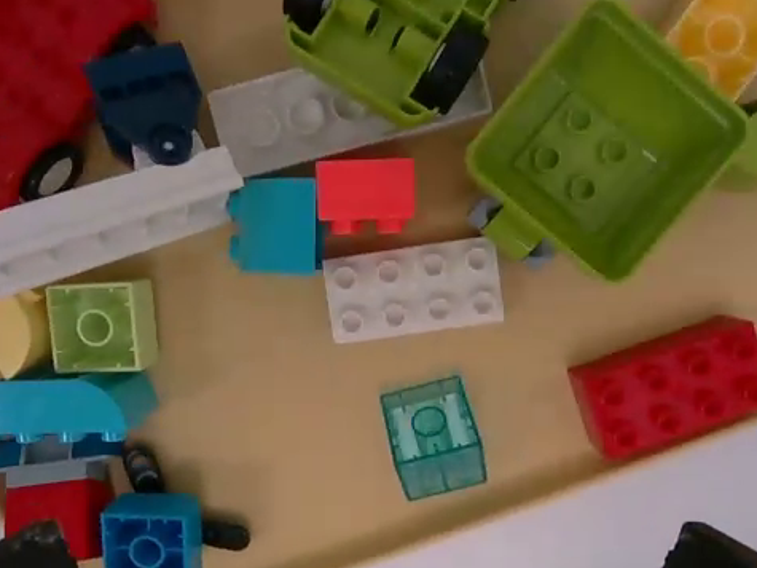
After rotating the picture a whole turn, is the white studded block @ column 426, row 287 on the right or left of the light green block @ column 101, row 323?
right
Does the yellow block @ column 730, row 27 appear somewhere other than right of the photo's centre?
no
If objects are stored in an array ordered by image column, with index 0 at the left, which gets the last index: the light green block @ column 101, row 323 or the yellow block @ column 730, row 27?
the yellow block
